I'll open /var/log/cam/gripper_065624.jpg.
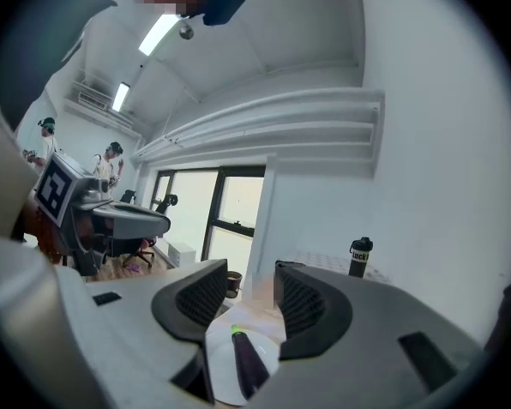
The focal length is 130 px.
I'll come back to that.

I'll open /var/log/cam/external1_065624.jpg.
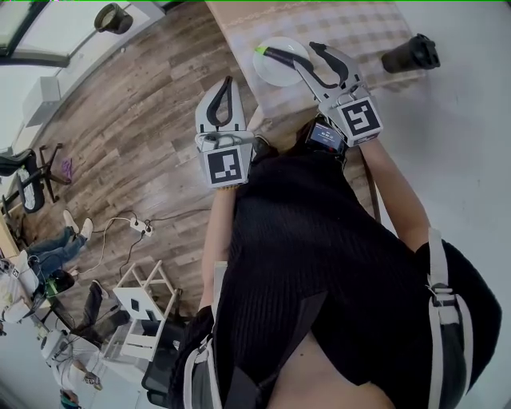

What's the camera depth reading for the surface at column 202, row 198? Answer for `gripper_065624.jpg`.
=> 2.18 m.
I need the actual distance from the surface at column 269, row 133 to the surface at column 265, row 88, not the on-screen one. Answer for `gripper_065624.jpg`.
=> 0.81 m.
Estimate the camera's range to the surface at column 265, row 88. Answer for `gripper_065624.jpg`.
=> 1.39 m.
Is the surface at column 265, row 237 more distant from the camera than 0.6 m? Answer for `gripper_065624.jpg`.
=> Yes.
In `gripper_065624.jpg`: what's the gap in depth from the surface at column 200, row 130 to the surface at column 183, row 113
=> 0.87 m.
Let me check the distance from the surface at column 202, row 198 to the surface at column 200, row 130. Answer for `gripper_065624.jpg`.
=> 1.14 m.
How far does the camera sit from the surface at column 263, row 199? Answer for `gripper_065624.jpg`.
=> 1.33 m.
